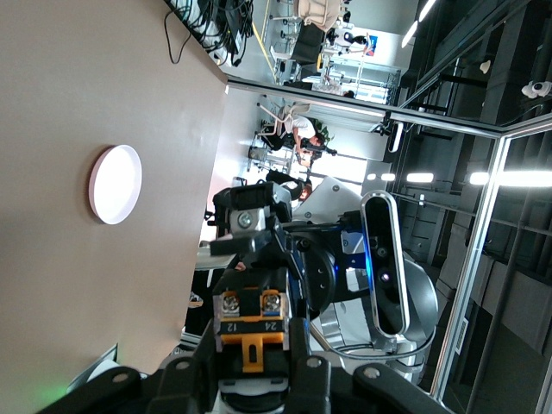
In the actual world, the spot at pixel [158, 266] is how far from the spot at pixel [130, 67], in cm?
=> 65.7 centimeters.
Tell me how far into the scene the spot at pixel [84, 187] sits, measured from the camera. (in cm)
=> 69.2 centimeters.
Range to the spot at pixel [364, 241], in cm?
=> 22.2 centimeters.
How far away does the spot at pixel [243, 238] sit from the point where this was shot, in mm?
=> 161 millimeters.
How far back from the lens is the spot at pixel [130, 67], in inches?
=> 30.3 inches.
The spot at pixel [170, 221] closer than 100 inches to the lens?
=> Yep.
